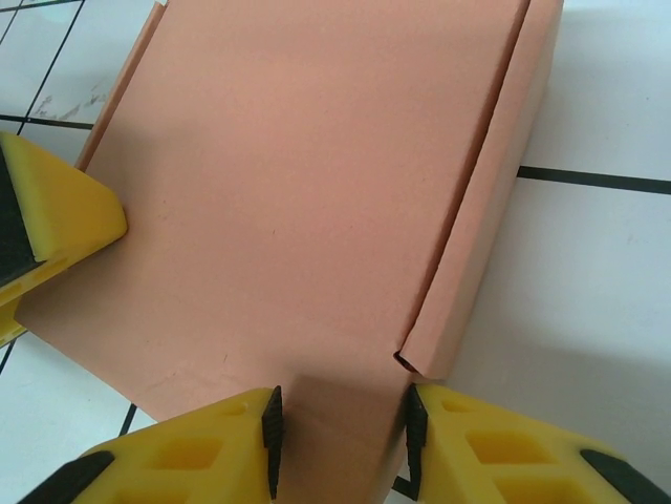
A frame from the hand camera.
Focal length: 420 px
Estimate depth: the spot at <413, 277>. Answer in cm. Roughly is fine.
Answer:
10 cm.
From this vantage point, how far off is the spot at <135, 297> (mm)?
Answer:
126 mm.
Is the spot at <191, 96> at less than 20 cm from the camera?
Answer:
Yep.
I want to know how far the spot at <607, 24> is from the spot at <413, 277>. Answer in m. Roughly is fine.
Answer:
0.11 m.
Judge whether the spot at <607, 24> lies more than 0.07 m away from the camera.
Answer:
Yep.
